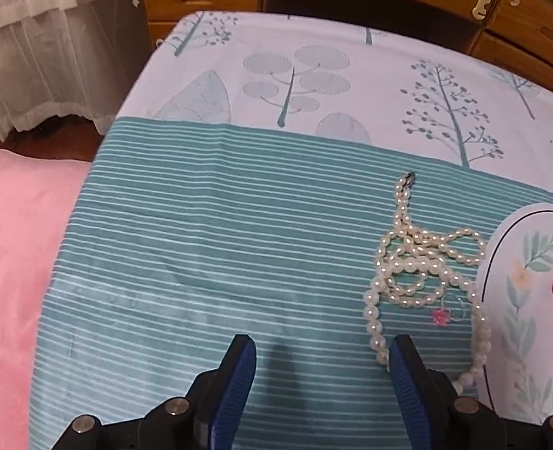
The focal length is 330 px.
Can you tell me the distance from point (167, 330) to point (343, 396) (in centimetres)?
8.8

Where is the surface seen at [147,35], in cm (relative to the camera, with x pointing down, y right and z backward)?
(-56.1, -39.9, -81.8)

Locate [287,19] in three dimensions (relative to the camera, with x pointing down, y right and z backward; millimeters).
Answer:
(-197, 4, -276)

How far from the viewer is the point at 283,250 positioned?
16.7 centimetres

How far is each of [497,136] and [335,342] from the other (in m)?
0.208

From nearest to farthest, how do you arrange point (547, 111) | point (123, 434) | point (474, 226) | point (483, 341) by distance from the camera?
1. point (123, 434)
2. point (483, 341)
3. point (474, 226)
4. point (547, 111)

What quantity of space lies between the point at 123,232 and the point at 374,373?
0.149 meters

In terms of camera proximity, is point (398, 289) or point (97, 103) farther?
point (97, 103)

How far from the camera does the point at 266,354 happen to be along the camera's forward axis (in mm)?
143

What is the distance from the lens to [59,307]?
0.150 meters

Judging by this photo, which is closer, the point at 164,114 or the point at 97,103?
the point at 164,114

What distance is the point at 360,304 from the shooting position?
154mm

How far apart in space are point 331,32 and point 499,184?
199 millimetres

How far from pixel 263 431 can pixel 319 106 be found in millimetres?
198

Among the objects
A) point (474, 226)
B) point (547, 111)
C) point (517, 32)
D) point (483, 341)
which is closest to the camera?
point (483, 341)

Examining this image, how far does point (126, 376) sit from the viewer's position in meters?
0.136

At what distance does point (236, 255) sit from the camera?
0.544ft

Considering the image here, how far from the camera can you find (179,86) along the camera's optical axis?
225 mm

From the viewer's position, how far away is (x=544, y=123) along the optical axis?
23.4 centimetres

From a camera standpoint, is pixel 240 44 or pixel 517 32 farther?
pixel 517 32

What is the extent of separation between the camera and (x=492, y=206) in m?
0.184

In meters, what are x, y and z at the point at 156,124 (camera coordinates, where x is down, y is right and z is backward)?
(-0.068, -0.083, -0.207)

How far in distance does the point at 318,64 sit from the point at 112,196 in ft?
0.587
